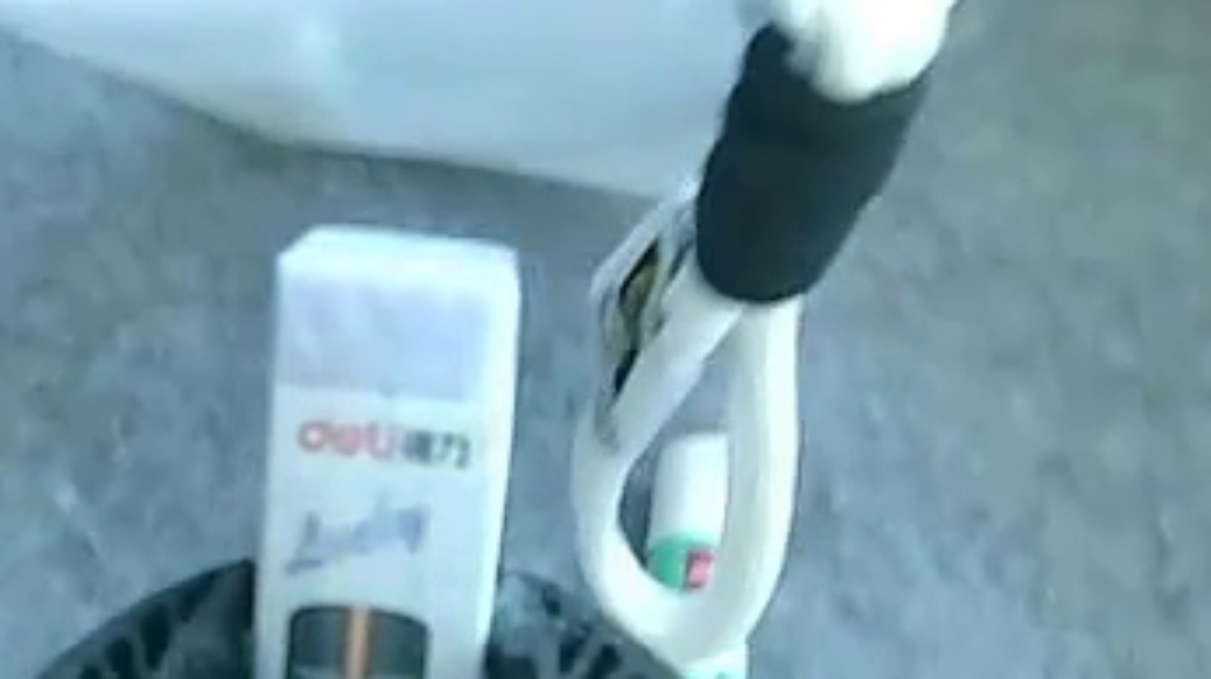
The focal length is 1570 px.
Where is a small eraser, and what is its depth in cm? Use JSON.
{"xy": [393, 323], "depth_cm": 11.4}
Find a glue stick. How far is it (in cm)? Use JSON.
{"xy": [691, 467], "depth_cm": 29.5}
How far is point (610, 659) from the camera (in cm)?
11.7
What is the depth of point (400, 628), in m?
0.119
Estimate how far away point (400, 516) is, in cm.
11.7
